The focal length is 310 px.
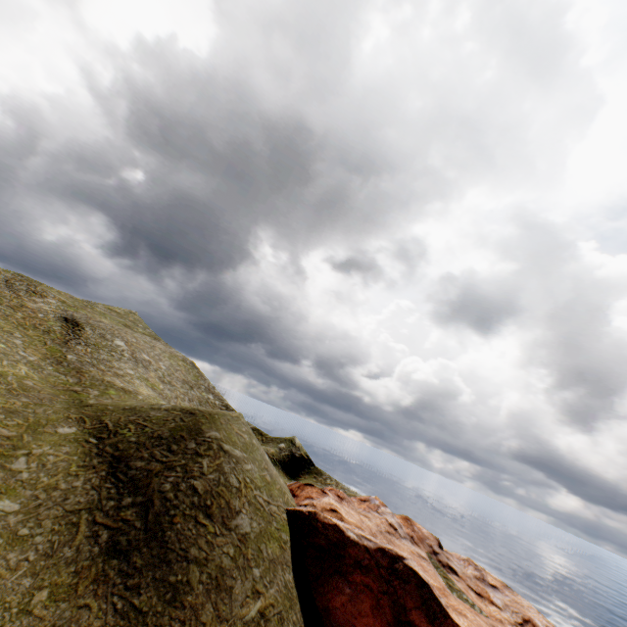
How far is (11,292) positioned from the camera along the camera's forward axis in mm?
44875

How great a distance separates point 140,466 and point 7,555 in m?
7.11

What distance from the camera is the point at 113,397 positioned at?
31172mm

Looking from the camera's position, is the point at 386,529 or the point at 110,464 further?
the point at 386,529

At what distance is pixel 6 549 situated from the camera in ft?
47.3

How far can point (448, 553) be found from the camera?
3866 cm

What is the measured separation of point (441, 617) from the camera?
20562mm

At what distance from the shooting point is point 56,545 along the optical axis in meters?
15.5

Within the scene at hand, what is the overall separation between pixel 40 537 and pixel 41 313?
1537 inches

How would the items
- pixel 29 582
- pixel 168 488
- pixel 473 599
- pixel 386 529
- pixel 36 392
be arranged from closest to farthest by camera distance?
pixel 29 582
pixel 168 488
pixel 36 392
pixel 386 529
pixel 473 599

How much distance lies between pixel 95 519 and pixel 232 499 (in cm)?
794

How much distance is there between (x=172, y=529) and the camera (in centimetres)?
1806

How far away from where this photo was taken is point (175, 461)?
22031 millimetres

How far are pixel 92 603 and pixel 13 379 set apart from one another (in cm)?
2120

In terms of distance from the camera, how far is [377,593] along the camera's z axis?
21719mm

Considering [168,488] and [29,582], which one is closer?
[29,582]

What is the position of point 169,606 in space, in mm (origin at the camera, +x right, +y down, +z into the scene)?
(-6953, 14215, 15188)

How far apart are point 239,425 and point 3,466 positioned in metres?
15.7

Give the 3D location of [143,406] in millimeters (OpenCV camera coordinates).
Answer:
(-15452, 8416, 28500)

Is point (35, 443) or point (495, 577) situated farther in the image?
point (495, 577)

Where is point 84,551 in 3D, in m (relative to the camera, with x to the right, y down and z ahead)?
(-11.43, 11.87, 15.66)

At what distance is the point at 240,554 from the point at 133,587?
5998 millimetres

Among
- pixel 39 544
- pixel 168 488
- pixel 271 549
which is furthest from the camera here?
pixel 271 549
